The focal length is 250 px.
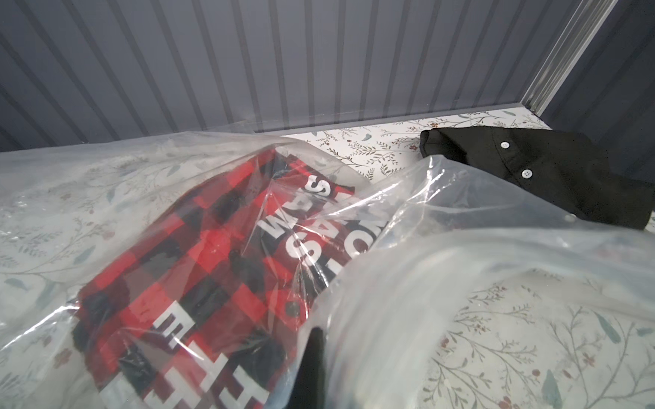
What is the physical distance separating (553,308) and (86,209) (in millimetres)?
655

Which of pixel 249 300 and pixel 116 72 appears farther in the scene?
pixel 116 72

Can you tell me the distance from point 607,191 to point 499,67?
1.121 feet

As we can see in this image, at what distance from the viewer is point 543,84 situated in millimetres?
574

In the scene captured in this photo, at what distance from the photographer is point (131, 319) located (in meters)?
0.202

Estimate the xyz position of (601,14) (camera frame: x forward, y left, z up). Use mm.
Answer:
(467, -507, 331)

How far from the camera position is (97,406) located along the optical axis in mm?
239

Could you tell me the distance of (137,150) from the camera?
0.464 metres

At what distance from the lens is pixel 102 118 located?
0.432 meters

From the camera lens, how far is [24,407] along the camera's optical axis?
0.239 metres

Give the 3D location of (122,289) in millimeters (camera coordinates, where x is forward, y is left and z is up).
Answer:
(218, 179, -70)

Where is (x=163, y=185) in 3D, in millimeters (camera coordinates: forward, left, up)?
(409, 272, 29)

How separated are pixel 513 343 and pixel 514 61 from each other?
0.529 m

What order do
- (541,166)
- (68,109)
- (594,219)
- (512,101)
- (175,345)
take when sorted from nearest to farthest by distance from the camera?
(175,345)
(594,219)
(541,166)
(68,109)
(512,101)

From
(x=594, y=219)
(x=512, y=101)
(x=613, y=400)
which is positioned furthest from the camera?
(x=512, y=101)

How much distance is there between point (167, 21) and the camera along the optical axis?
358 millimetres

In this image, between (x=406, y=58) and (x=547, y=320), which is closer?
(x=547, y=320)

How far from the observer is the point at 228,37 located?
0.388 meters

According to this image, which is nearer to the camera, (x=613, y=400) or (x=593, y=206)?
(x=613, y=400)

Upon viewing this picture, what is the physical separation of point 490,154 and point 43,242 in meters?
0.660

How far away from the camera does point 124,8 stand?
0.337 metres

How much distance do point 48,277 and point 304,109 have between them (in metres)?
0.451

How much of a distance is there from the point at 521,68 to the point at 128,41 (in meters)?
0.744
